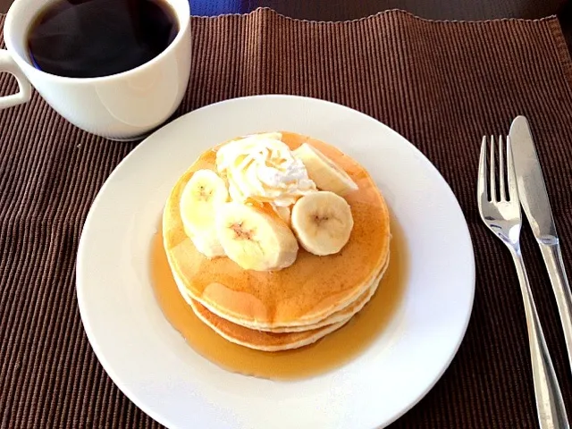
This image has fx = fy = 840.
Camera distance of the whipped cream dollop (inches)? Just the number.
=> 16.9
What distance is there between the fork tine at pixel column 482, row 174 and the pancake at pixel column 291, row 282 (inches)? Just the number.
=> 6.0
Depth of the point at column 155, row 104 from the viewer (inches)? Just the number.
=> 19.4
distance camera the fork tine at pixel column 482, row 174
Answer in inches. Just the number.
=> 20.0
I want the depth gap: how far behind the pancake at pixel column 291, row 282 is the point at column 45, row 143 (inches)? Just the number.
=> 4.2
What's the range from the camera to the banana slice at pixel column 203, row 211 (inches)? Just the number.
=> 17.6
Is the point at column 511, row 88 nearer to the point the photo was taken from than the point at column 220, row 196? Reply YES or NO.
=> NO
